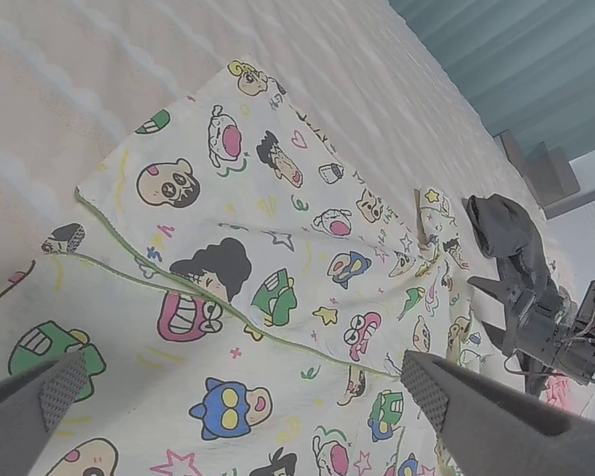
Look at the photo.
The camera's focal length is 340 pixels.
Query: In this picture, how far from the camera is pixel column 132, row 34? Round it.
Result: 24 cm
Query: Compute the depth of pixel column 170, row 299 in camera coordinates. Round it.
Result: 19 cm
Query: what is distance of pixel column 397, row 321 to the camera
Round it.
Result: 38 cm
Query: Camera-to-pixel column 153, row 197 range? Round it.
Result: 21 cm
Query: Tell me how far into the scene pixel column 166, row 469 sits, measured from the camera. Round it.
Result: 16 cm
Query: Depth estimate for pixel column 437, row 0, please. Round it.
Result: 119 cm
